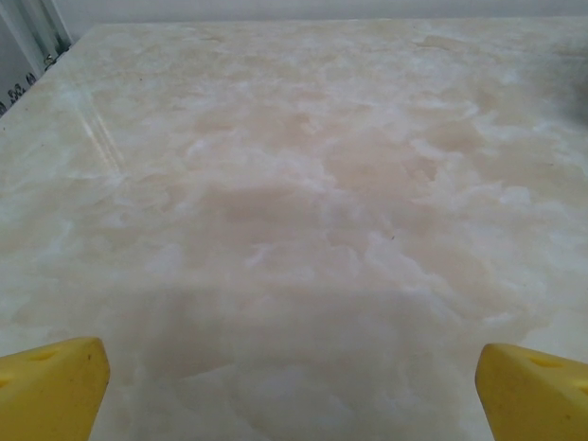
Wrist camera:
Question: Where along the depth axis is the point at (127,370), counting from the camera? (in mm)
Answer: Approximately 160 mm.

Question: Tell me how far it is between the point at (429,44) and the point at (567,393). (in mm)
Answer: Approximately 349 mm.

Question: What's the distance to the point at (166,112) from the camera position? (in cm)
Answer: Approximately 29.3 cm.

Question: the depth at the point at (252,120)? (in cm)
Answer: Approximately 28.0 cm.

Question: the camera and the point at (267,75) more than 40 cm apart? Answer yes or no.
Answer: No.

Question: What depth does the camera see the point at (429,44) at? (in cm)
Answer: Approximately 34.7 cm.

